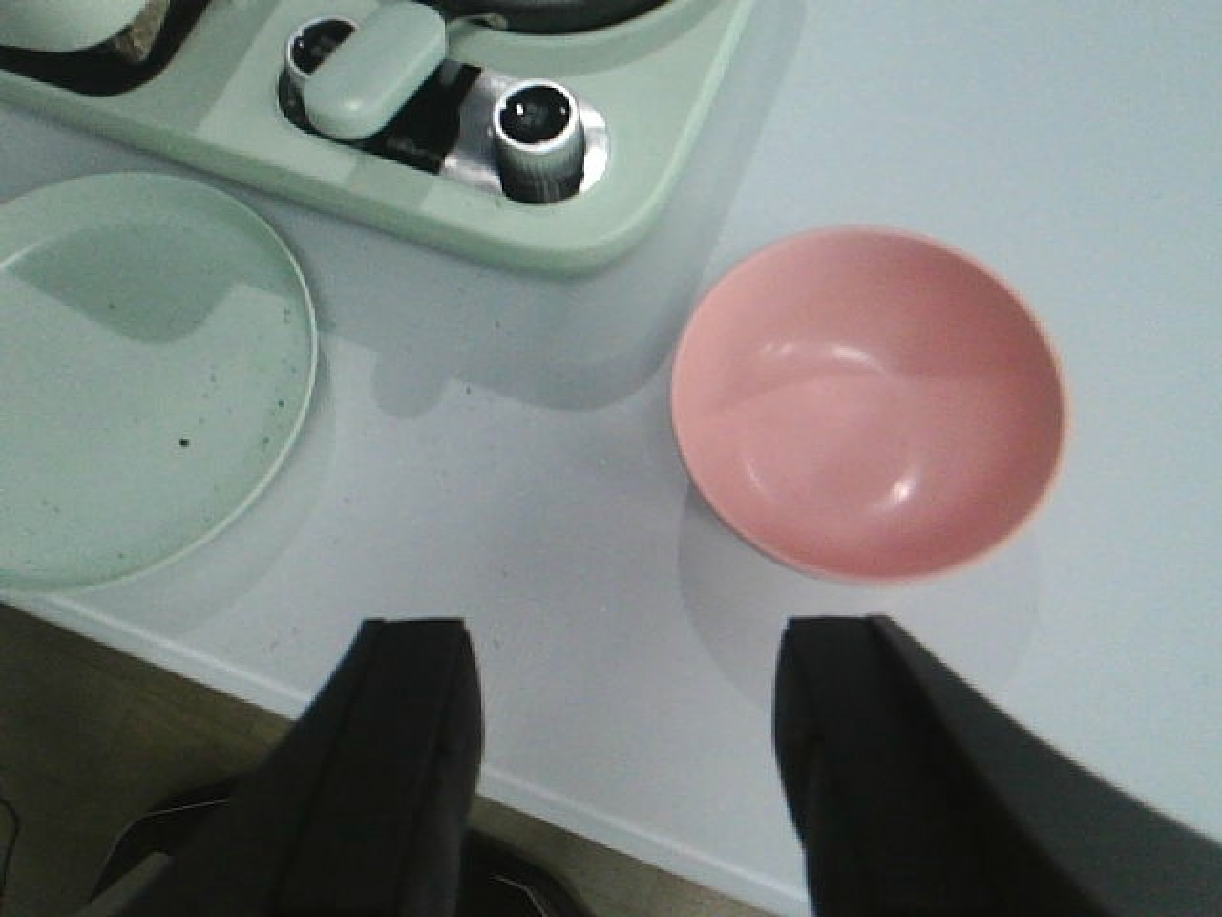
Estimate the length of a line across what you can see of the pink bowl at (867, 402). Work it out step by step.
Physical size: about 13.9 cm
Opposite edges: (673, 405), (1062, 405)
Size in the image = 1062 - 673 = 389 px
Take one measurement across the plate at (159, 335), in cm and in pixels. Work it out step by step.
Physical size: about 16.9 cm
Opposite edges: (158, 174), (158, 564)
Size in the image = 564 - 174 = 390 px
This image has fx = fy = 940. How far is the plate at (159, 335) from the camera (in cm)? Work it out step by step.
Depth = focal length * physical size / size in the image = 940 * 16.9 / 390 = 40.7 cm
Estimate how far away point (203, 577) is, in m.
0.374
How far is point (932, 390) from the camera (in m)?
0.369
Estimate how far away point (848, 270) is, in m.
0.353
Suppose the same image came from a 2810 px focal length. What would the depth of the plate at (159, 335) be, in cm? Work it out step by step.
Depth = focal length * physical size / size in the image = 2810 * 16.9 / 390 = 121.8 cm
